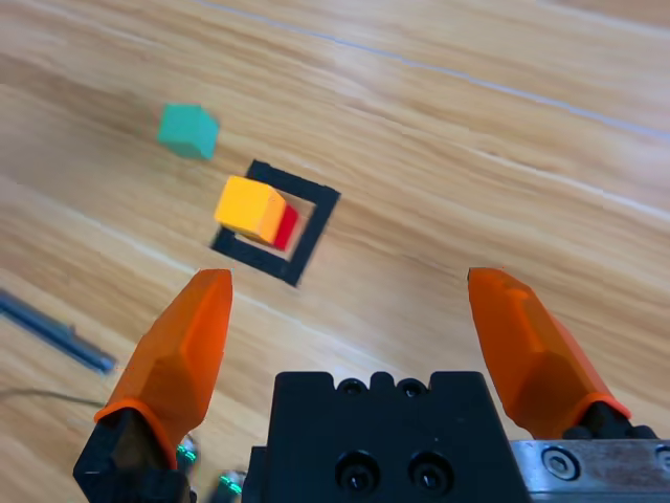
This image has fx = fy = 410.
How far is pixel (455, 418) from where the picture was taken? 7.4 centimeters
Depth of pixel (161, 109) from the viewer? 46.3 centimeters
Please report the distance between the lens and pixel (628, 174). 36.1 centimeters
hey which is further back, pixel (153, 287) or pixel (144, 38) Pixel (144, 38)
